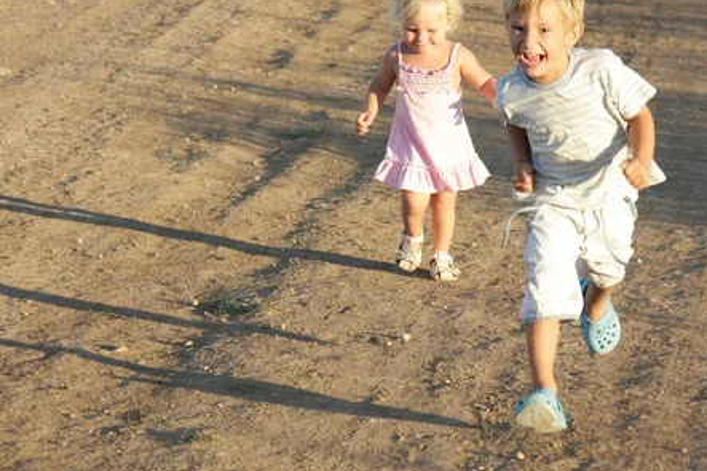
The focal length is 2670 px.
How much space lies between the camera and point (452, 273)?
12.5 m

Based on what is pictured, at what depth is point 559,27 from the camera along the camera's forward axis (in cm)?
899

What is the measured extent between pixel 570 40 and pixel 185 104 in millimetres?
8975

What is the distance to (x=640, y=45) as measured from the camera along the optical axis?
2140cm

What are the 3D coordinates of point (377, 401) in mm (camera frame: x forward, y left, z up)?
(9879, -88, -614)

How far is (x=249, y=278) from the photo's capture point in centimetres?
1244

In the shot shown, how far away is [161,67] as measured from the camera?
1947cm

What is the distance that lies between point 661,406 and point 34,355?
2597mm

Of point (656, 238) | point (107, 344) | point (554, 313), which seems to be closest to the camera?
point (554, 313)

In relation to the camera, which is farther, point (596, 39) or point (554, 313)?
point (596, 39)

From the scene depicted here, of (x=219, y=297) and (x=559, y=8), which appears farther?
(x=219, y=297)

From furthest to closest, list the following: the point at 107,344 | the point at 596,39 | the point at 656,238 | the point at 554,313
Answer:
the point at 596,39
the point at 656,238
the point at 107,344
the point at 554,313

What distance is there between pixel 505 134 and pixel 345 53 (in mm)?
3830

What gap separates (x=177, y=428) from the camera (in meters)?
9.39

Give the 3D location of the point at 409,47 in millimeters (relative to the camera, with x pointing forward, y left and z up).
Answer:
(12237, -256, 862)

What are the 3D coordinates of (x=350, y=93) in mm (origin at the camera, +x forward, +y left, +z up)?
(18741, 22, 995)

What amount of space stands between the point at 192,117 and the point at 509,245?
14.5ft

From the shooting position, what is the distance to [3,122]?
16.9 metres

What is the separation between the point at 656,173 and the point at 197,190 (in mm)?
5855

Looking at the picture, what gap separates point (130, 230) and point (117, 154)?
2.36 meters

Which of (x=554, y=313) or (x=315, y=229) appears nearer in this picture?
(x=554, y=313)

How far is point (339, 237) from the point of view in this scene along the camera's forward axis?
13564mm

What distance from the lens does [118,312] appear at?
11.6 meters
